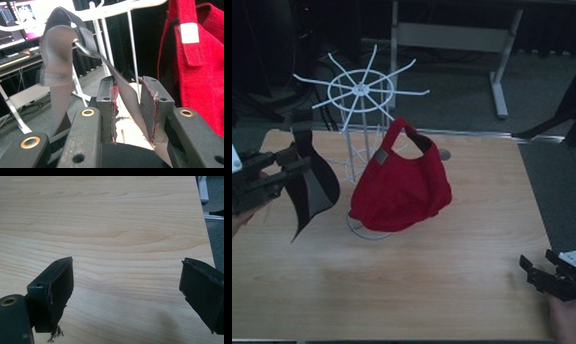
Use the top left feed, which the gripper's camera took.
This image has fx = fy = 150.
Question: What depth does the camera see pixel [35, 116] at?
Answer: 1.84 m

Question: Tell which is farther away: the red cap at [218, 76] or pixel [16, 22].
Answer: Pixel [16, 22]

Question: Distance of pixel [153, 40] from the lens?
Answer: 1.49 m

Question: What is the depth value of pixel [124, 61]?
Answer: 1.72 m

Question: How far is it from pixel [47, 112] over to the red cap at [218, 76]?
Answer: 1.94 m

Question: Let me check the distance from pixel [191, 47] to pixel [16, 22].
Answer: 1.67 m

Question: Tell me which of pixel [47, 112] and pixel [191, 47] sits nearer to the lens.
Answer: Pixel [191, 47]

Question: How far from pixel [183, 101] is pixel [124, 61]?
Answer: 1.58 m

